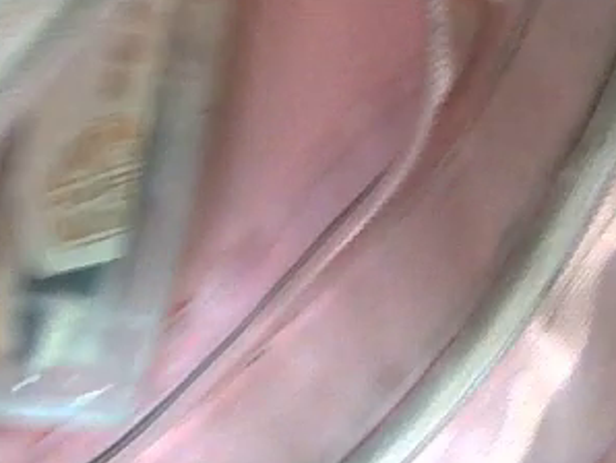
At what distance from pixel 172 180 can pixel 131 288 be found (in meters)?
0.021

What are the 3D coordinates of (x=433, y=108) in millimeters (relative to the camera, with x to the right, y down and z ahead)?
(20, -20, 130)

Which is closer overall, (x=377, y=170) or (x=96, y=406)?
(x=377, y=170)

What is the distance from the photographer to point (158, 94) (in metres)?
0.147

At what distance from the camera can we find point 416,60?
131 millimetres

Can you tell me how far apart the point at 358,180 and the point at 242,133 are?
0.079 ft

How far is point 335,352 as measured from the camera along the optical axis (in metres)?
0.143

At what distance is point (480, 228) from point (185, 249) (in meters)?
0.055

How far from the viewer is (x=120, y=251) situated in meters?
0.150

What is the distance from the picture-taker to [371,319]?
139 millimetres

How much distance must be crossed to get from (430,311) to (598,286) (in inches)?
1.11

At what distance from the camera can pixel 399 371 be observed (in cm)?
13.8

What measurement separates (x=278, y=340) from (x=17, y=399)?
54 mm

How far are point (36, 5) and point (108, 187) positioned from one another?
34 mm

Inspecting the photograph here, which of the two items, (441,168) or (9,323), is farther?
(9,323)

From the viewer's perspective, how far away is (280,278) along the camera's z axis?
145 mm

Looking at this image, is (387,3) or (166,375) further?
(166,375)

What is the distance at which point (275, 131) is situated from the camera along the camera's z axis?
0.144 meters

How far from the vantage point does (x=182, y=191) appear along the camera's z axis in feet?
0.489

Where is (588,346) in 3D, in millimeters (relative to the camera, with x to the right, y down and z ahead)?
(47, 19, 137)

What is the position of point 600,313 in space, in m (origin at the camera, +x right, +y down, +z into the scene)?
(0.049, 0.014, 0.135)
